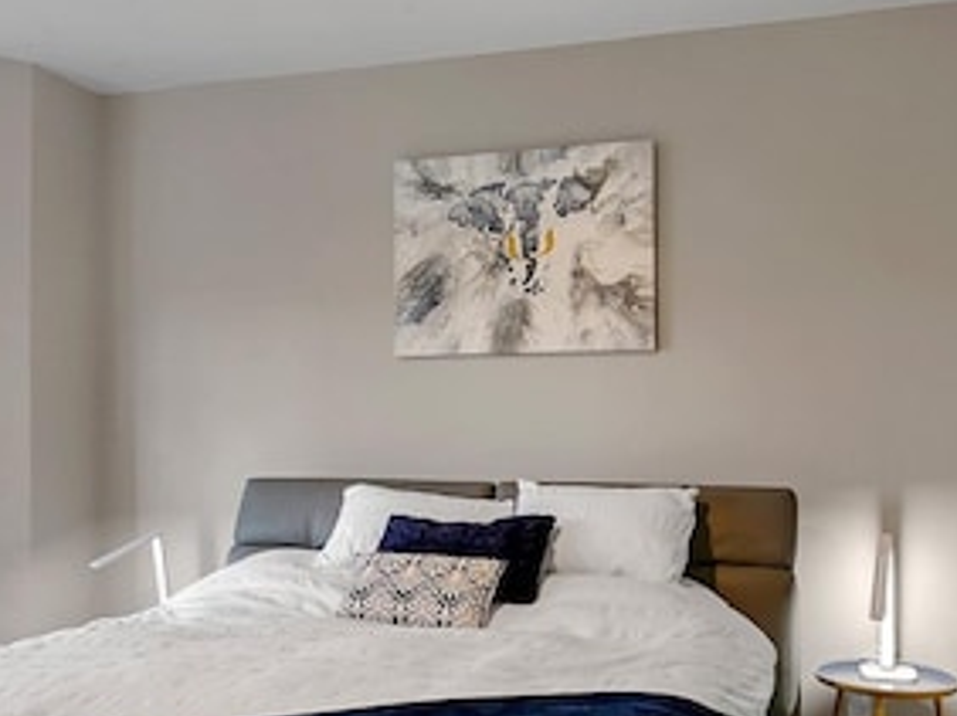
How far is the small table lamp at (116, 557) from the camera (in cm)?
397.5
